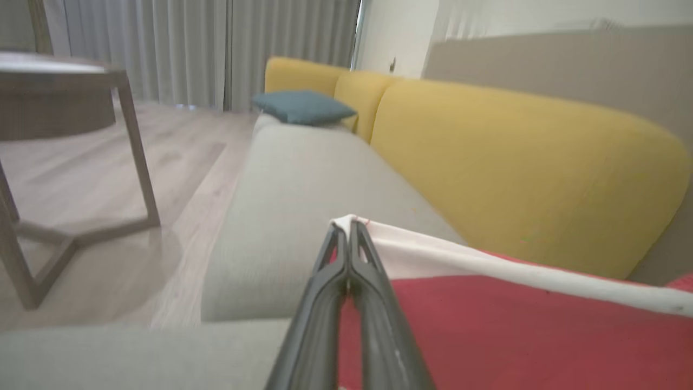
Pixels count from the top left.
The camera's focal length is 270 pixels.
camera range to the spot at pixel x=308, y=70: 2.41 m
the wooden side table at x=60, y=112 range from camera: 0.57 m
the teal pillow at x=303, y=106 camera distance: 1.45 m
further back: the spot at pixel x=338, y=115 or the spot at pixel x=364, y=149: The spot at pixel x=338, y=115
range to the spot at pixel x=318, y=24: 3.03 m
